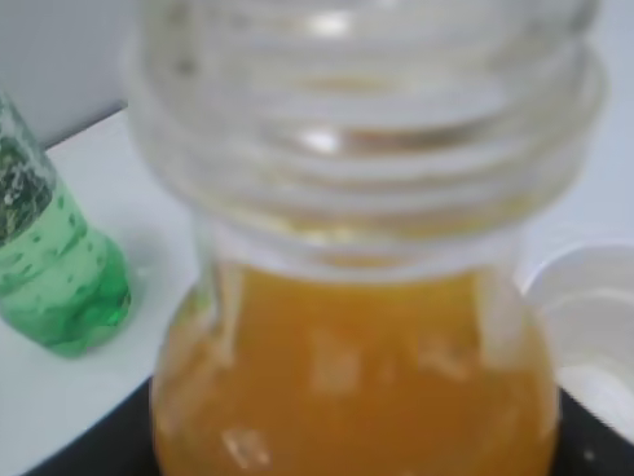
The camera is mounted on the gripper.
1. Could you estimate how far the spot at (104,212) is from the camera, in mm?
334 millimeters
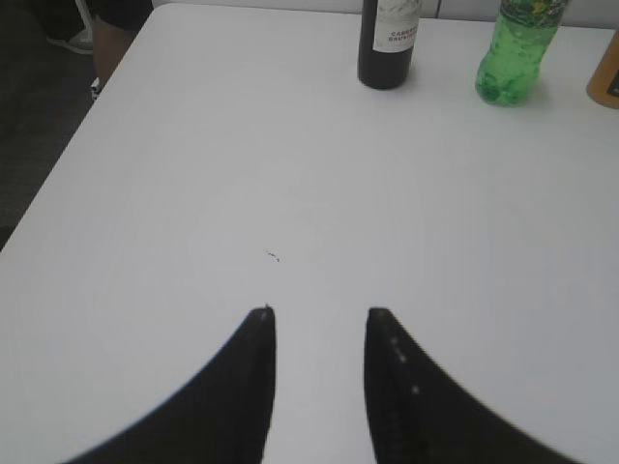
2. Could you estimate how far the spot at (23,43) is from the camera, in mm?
1857 millimeters
